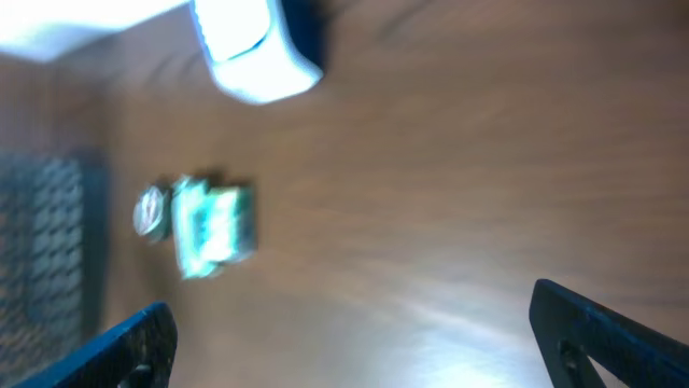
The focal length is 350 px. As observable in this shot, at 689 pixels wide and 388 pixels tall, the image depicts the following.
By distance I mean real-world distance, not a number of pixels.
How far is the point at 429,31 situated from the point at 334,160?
13.8cm

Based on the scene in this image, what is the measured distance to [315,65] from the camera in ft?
1.131

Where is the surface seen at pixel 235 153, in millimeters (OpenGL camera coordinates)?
(-128, 47, -420)

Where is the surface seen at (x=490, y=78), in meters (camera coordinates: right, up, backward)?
(0.111, 0.085, -0.259)

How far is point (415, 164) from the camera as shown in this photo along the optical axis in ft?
0.959

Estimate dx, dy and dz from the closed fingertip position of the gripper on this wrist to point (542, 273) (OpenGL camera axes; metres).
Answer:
(0.138, -0.021, -0.144)

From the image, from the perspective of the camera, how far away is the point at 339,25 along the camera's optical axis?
335 mm

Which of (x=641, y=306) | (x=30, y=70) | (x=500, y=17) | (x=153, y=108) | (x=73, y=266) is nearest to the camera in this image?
(x=641, y=306)

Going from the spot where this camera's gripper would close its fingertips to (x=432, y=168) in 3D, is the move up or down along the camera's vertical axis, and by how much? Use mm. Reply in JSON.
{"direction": "up", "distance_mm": 54}

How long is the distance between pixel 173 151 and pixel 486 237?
0.431 meters

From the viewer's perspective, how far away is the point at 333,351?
1.110 ft

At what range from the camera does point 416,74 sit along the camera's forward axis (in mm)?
292

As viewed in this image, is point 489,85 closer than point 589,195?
No

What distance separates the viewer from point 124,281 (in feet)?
1.901

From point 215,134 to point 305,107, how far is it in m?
0.149

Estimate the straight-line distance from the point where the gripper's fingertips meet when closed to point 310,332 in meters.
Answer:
0.282

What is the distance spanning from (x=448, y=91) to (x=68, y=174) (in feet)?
1.977

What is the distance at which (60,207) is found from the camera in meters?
0.557

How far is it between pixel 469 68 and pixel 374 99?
0.084m

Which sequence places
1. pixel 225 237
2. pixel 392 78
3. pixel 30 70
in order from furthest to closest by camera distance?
pixel 30 70 → pixel 225 237 → pixel 392 78

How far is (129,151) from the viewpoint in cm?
57.3

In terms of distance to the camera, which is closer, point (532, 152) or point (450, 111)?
point (532, 152)

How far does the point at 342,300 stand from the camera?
1.087 feet

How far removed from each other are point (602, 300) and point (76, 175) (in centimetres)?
70.6

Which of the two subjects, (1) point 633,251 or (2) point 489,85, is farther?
(2) point 489,85

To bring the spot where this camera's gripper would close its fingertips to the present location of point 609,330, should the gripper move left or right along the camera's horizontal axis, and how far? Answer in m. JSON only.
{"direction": "right", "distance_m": 0.051}

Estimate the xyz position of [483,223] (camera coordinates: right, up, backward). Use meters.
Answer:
(0.107, -0.023, -0.261)
